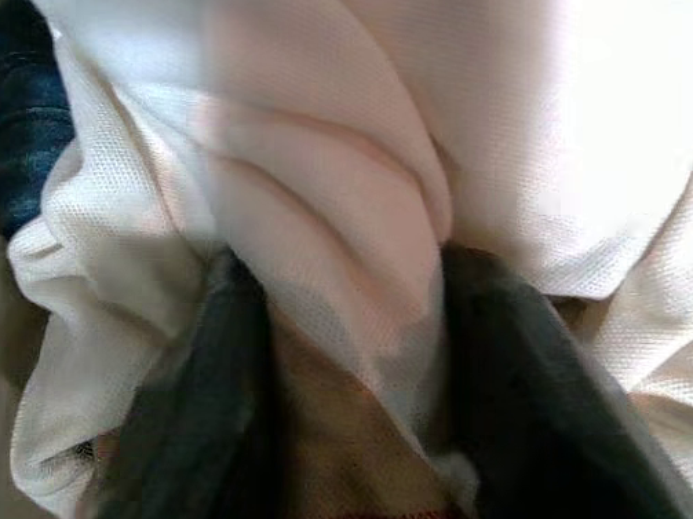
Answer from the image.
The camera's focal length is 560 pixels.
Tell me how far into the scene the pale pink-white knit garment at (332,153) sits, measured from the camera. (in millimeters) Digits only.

71

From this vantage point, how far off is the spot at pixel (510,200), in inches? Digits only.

3.2

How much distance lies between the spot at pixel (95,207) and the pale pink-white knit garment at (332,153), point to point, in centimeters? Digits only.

4.0

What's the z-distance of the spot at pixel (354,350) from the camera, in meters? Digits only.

0.069

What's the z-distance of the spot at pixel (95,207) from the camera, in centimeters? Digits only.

8.4

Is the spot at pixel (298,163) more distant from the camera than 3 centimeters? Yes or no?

Yes.

